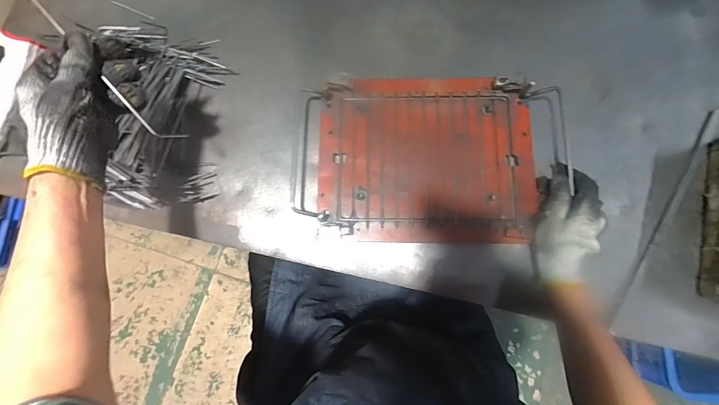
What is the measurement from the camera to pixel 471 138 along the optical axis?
462 mm

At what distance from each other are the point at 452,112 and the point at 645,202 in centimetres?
29.4

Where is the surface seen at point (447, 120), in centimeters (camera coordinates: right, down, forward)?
(12.7, -11.9, 46.8)

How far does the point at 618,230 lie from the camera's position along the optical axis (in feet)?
1.44

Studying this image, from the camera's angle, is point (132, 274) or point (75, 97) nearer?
point (75, 97)

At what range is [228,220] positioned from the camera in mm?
470

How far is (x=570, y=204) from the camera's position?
39.5cm

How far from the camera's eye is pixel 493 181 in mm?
447

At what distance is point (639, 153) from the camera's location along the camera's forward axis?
1.528 feet

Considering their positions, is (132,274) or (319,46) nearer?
(319,46)

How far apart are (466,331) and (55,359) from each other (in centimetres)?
48.7

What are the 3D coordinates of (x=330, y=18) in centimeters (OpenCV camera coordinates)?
(-4.8, -30.2, 53.1)

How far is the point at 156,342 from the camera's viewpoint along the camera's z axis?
3.602 feet

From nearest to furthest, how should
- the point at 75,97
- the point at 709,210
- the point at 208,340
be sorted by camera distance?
the point at 75,97
the point at 709,210
the point at 208,340

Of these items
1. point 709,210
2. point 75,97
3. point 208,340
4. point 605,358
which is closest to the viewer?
point 75,97

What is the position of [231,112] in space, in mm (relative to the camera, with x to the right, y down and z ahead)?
(-198, -139, 498)

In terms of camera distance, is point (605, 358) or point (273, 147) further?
point (273, 147)

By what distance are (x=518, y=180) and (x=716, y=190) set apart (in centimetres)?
26.6

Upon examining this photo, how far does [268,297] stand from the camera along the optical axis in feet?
1.85

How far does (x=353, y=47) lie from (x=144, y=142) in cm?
34.5

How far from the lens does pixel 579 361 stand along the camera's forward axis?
363mm

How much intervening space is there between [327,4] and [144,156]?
370mm

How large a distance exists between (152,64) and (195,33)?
91 millimetres
